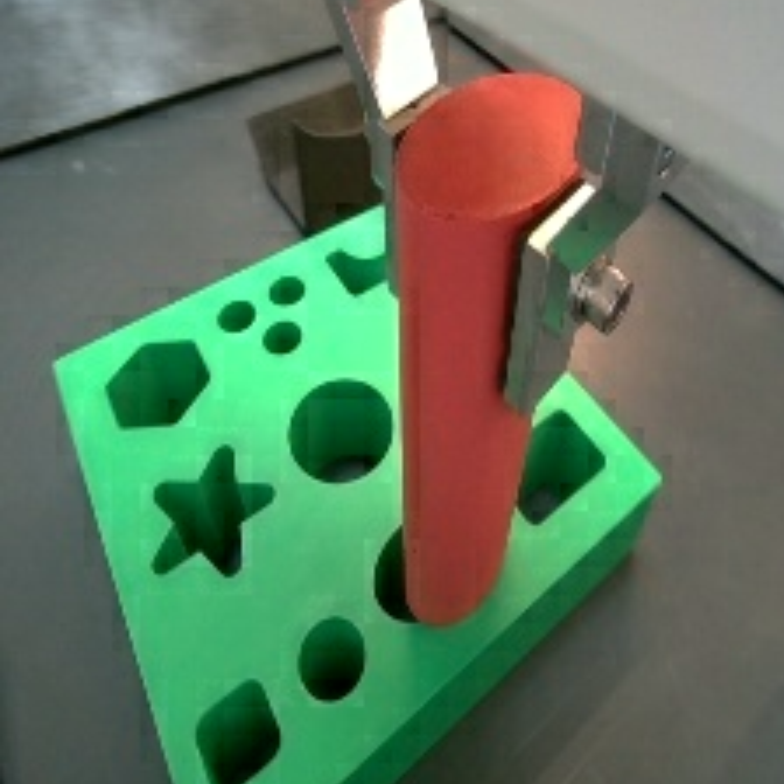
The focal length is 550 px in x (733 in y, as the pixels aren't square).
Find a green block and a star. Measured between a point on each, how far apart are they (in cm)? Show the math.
Green block: pixel (239, 442), depth ≈ 27.2 cm
Star: pixel (208, 516), depth ≈ 27.4 cm
Gap across the image ≈ 3.2 cm
Depth gap = 27.4 - 27.2 = 0.2 cm
Total distance = sqrt(gap across the image^2 + depth gap^2) = sqrt(3.2^2 + 0.2^2) = 3.2 cm
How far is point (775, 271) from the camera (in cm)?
43.7
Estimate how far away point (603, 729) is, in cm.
25.9
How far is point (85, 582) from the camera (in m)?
0.286
